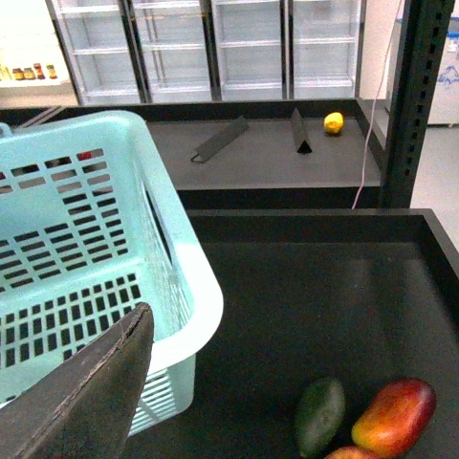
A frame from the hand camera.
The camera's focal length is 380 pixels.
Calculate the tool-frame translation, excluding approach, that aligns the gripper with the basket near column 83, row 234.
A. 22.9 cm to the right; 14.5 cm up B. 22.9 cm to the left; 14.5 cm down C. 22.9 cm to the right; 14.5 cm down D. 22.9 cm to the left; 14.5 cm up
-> B. 22.9 cm to the left; 14.5 cm down
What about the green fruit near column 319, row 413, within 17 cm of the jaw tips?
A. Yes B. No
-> B. No
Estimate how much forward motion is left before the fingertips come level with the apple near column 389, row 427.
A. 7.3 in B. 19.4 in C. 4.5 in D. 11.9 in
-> A. 7.3 in
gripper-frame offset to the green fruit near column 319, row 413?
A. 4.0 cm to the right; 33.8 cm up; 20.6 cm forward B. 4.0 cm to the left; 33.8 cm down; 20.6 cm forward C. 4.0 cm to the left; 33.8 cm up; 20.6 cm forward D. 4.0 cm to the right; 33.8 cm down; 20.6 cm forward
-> D. 4.0 cm to the right; 33.8 cm down; 20.6 cm forward
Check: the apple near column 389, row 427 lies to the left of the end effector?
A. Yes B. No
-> B. No
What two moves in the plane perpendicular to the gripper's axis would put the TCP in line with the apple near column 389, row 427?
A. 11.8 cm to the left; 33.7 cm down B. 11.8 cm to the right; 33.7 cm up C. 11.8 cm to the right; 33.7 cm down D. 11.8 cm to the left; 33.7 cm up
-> C. 11.8 cm to the right; 33.7 cm down
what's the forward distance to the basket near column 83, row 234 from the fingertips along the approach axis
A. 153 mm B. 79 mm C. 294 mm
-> C. 294 mm
